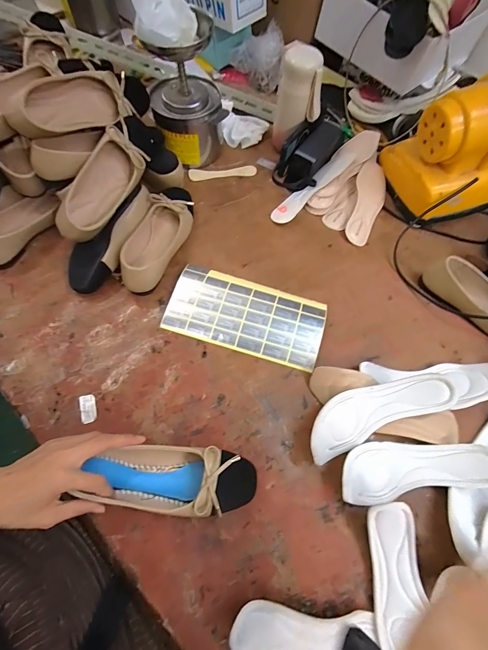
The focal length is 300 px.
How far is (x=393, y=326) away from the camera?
0.503m

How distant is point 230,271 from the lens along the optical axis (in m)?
0.539

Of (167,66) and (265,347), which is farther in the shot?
(167,66)

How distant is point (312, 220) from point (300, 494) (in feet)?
1.572

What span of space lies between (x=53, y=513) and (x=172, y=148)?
2.026 feet

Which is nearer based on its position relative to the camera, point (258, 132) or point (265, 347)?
point (265, 347)

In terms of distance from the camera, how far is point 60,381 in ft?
1.487

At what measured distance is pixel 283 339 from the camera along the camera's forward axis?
479 mm

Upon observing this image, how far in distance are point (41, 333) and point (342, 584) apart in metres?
0.543

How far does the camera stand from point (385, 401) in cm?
42.4

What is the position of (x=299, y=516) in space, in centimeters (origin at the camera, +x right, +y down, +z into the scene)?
(7.2, 24.7, 39.5)

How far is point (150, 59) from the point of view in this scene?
69.6 cm

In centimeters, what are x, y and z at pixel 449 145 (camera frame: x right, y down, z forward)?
(34.2, -29.8, 49.8)

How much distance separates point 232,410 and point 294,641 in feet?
0.824

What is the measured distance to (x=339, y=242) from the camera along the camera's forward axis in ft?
1.918

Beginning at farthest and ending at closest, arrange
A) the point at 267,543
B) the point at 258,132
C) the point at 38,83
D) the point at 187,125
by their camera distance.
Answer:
1. the point at 258,132
2. the point at 187,125
3. the point at 38,83
4. the point at 267,543

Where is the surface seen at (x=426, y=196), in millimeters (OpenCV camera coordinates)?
(349, -246, 572)

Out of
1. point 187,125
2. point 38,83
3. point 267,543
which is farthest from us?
point 187,125

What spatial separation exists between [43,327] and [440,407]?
59.6 cm

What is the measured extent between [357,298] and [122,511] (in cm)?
46.7

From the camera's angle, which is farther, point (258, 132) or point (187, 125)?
point (258, 132)

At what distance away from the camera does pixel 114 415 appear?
43.7 cm

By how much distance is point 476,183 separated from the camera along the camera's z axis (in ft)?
1.803
